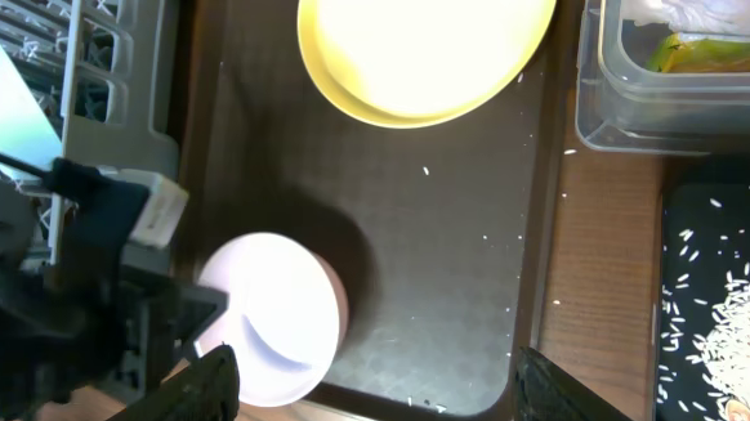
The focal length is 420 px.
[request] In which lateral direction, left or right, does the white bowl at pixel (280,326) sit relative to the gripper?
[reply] left
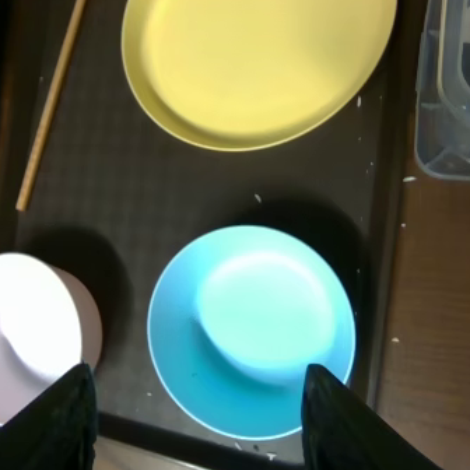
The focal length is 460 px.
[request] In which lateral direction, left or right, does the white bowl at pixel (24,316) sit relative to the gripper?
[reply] left
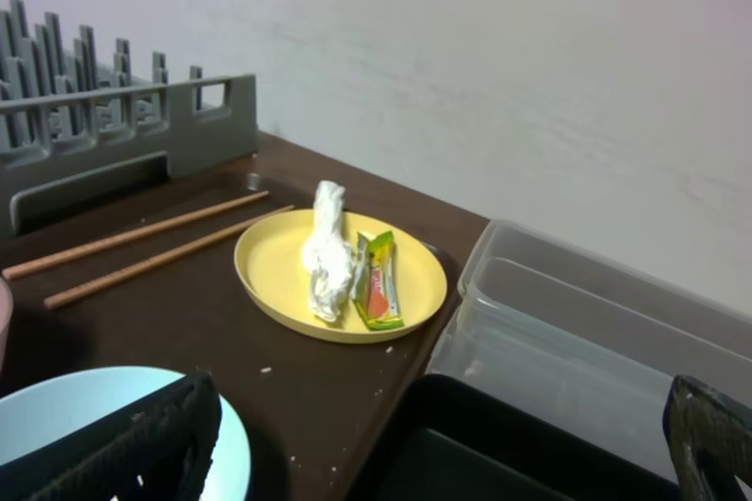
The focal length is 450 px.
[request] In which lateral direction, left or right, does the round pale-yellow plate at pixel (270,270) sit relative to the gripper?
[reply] left
